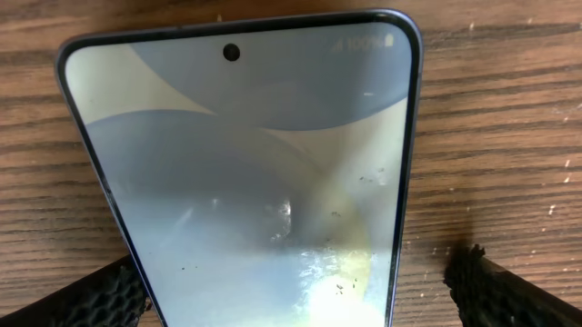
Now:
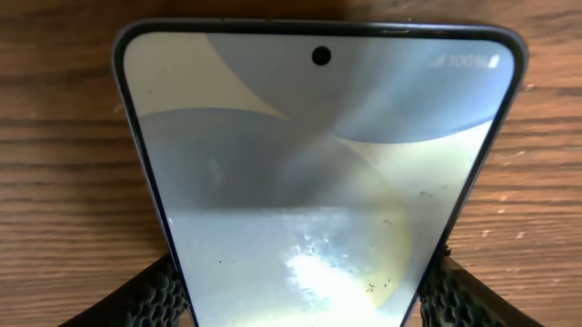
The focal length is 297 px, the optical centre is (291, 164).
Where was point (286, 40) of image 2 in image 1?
moved
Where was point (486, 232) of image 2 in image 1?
[552, 207]
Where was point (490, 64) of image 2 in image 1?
moved
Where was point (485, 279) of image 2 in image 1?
[558, 271]
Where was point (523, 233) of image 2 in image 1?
out of view
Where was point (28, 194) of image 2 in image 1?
[72, 177]
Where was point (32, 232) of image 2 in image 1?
[73, 221]
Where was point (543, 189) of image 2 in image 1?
out of view
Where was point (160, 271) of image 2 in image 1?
on the gripper
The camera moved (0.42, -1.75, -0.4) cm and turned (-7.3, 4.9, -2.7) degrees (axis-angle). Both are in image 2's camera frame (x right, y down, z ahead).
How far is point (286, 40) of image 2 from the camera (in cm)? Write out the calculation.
Same point in image 1: it moved, so can't triangulate
Estimated depth ~ 5.3 cm
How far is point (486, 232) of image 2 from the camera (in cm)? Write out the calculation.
Same point in image 1: (552, 207)
Lens distortion: small
Without the rotation = (552, 207) rotated by (7.3, -4.9, 2.7) degrees = (506, 178)
Shift in y = 178 - 232 = -54 px
Pixels from centre = 178 - 164 = 14 px
Depth = (focal length * move down - pixels from centre * move ahead) / shift = (297 * (-1.75) - 14 * (-0.4)) / (-54) = (-519.75 - (-5.6)) / (-54) = -514.15 / (-54) = 9.5 cm
